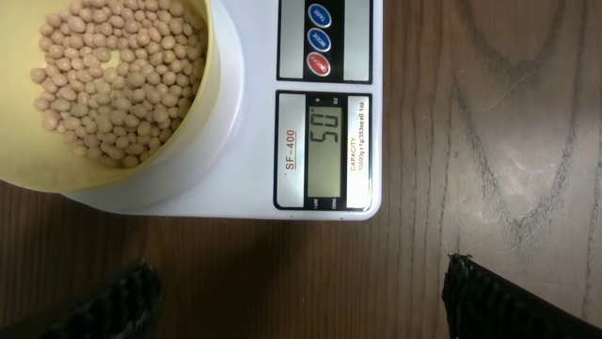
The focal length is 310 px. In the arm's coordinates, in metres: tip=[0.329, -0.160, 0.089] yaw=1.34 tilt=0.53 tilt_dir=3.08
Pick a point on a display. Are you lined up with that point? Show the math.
Display: pixel (324, 116)
Where the gripper would land: (316, 234)
Gap right in the image ≈ 0.005 m
Gap up in the image ≈ 0.070 m
Image right, in the arm's axes = (cos(yaw), sin(yaw)) = (cos(1.34), sin(1.34)) = (0.229, 0.973)
Image up, in the arm's axes = (-sin(yaw), cos(yaw)) = (-0.973, 0.229)
Move = gap right × image right + gap up × image up = 0.005 × (0.229, 0.973) + 0.070 × (-0.973, 0.229) = (-0.067, 0.021) m
Goal = tip + move = (0.329, -0.160) + (-0.067, 0.021) = (0.262, -0.139) m
Distance to move = √((-0.067)² + 0.021²) = 0.070 m
Lined up (within 0.02 m)? 0.070 ≥ 0.02, so no
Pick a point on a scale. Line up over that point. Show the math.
Scale: pixel (280, 161)
Where the gripper would land: (316, 234)
Gap right in the image ≈ -0.020 m
Gap up in the image ≈ 0.043 m
Image right, in the arm's axes = (cos(yaw), sin(yaw)) = (cos(1.34), sin(1.34)) = (0.229, 0.973)
Image up, in the arm's axes = (-sin(yaw), cos(yaw)) = (-0.973, 0.229)
Move = gap right × image right + gap up × image up = -0.020 × (0.229, 0.973) + 0.043 × (-0.973, 0.229) = (-0.046, -0.010) m
Goal = tip + move = (0.329, -0.160) + (-0.046, -0.010) = (0.283, -0.170) m
Distance to move = √((-0.046)² + (-0.010)²) = 0.047 m
Lined up already (within 0.02 m)? 0.047 ≥ 0.02, so no
